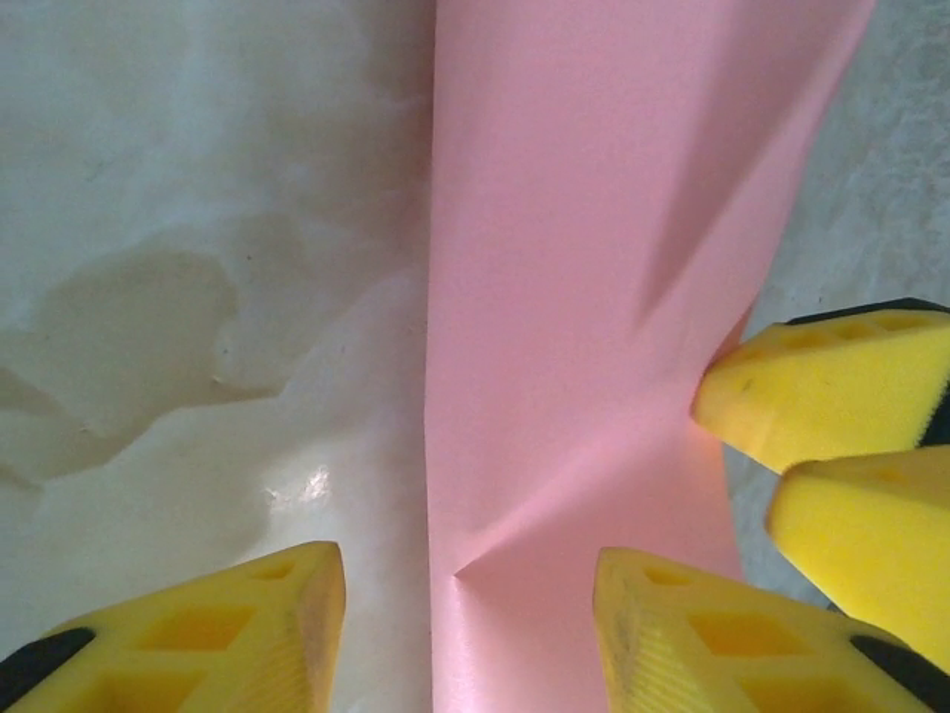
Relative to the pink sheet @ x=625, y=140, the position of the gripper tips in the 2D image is lower.
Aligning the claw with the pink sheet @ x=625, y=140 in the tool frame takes 1 inch right and 2 inches up.
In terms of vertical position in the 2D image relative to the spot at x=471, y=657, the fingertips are further up.
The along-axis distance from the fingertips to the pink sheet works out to 3 inches.
